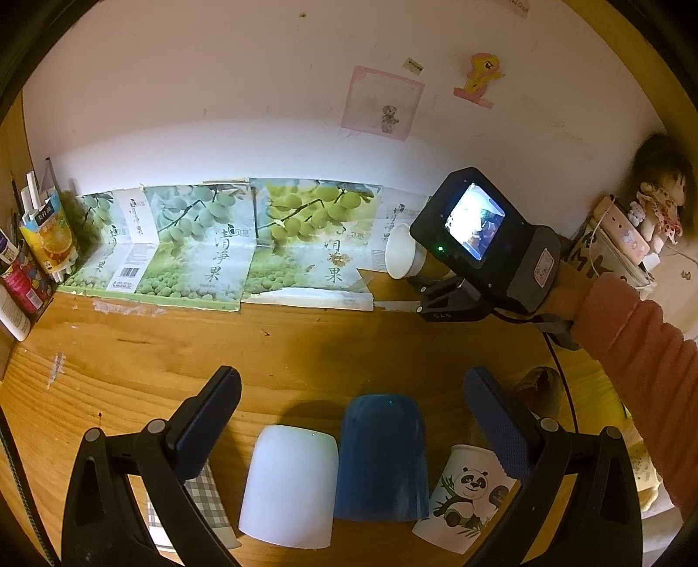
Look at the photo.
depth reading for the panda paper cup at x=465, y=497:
6 inches
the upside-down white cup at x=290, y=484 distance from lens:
5 inches
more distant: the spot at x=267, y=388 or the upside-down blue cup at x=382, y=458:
the spot at x=267, y=388
